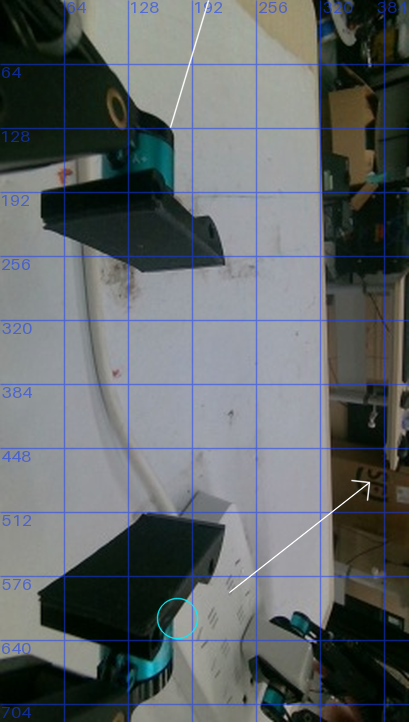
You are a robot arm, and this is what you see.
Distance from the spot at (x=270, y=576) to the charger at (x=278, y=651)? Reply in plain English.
About 12.6 centimeters, straight-line.

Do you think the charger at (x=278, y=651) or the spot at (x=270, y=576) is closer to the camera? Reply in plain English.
The charger at (x=278, y=651).

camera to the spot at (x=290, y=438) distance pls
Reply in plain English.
About 42.9 centimeters.

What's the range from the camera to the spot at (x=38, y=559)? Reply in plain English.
Around 17.4 centimeters.

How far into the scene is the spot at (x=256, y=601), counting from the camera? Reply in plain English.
Its depth is about 31.3 centimeters.

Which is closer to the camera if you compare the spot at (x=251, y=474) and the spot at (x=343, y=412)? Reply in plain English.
The closer one is the spot at (x=251, y=474).

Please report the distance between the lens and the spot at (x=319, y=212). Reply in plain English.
Around 45.2 centimeters.

